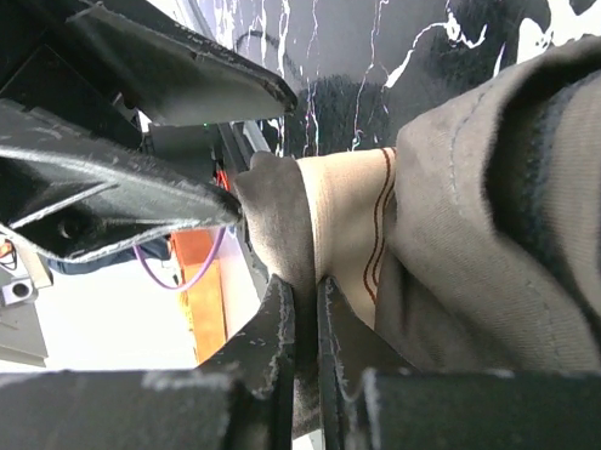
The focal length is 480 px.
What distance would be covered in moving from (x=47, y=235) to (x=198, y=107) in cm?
6.7

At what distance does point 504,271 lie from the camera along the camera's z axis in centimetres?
8.7

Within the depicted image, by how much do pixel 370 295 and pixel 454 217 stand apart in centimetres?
5.4

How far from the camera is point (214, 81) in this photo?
15.1 cm

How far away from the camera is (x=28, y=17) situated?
160mm

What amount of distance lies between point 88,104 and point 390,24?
4.43 inches

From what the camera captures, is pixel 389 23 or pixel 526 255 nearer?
pixel 526 255

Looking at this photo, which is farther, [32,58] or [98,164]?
[32,58]

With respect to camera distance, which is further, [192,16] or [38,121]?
[192,16]

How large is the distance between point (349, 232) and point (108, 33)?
0.317 ft

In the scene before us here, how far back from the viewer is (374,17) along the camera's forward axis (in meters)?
0.158

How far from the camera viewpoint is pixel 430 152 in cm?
10.5

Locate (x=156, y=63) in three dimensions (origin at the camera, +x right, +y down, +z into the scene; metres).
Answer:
(-0.046, -0.052, 0.153)

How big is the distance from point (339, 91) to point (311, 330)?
109 mm

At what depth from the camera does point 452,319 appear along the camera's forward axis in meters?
0.117

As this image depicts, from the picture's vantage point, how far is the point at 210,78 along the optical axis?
15.0 cm

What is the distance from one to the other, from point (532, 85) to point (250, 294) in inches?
16.75

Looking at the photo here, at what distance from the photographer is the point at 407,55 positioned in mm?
144

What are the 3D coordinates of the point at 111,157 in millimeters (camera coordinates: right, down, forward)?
(-50, -18, 126)

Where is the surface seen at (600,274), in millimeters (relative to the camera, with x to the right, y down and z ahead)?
(46, 8, 71)

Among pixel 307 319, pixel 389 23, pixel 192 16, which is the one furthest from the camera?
pixel 192 16

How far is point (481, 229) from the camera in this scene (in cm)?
8.8

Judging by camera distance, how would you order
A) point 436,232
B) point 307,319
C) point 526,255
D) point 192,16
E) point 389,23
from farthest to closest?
point 192,16, point 389,23, point 307,319, point 436,232, point 526,255
